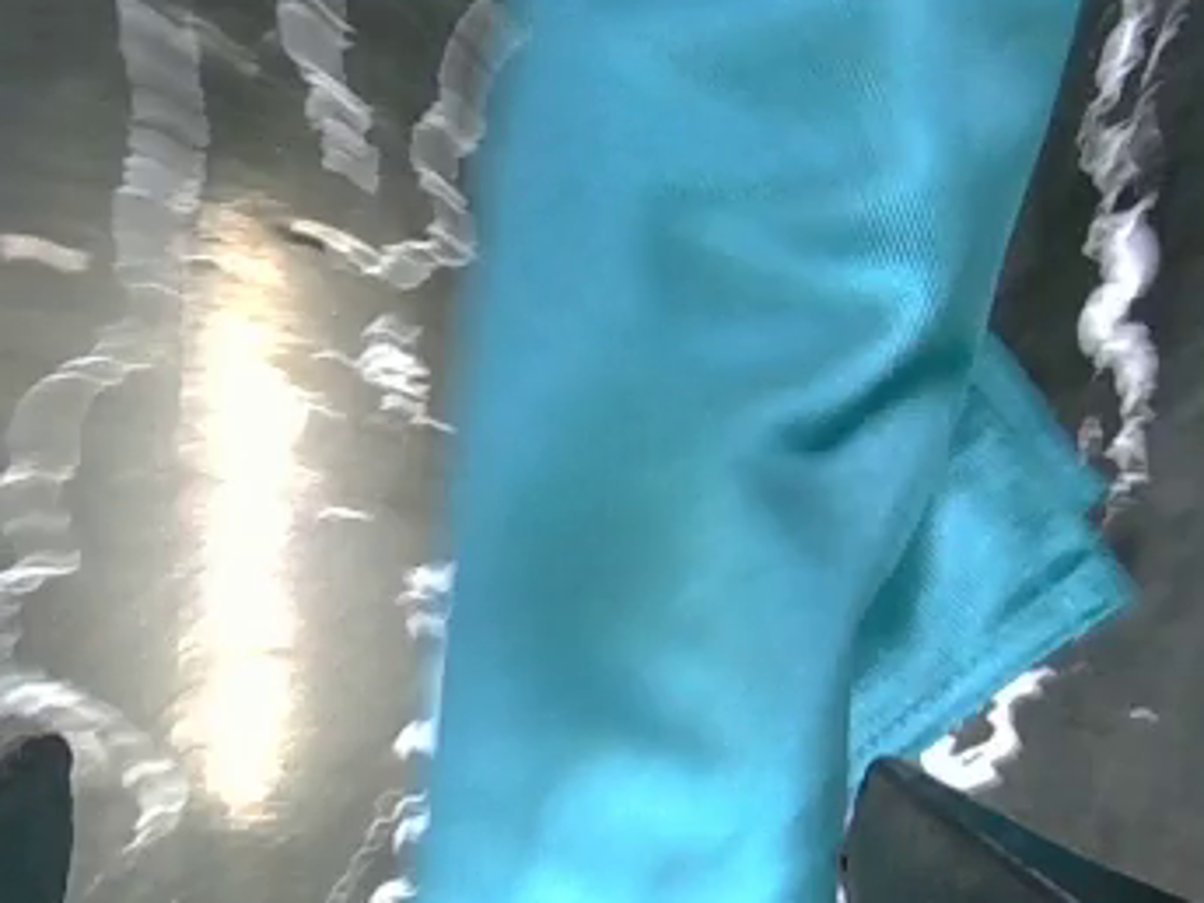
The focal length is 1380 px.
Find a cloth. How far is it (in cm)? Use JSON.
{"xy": [775, 512], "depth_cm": 17.3}
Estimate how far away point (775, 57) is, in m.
0.165
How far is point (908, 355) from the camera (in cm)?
17.1
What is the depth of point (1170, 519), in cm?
19.5
